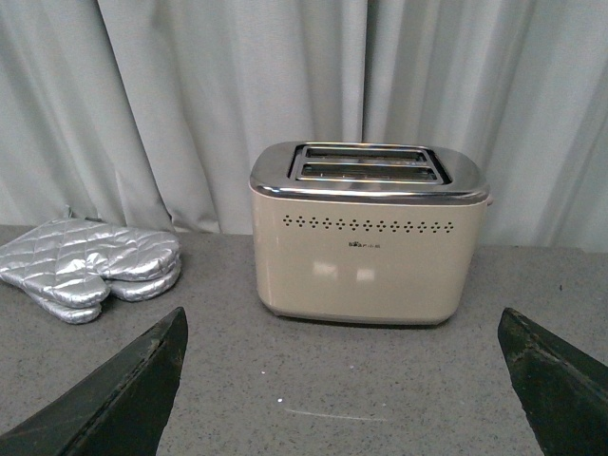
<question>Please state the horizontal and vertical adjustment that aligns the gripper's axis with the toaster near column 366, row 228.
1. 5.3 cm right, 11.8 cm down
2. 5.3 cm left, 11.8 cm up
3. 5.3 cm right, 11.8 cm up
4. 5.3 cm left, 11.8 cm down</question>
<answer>1.</answer>
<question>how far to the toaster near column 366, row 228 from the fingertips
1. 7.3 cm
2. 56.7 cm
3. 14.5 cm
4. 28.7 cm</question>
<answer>4.</answer>
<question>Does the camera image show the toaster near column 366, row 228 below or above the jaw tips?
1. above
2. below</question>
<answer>1.</answer>
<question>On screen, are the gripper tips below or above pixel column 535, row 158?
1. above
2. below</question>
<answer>2.</answer>
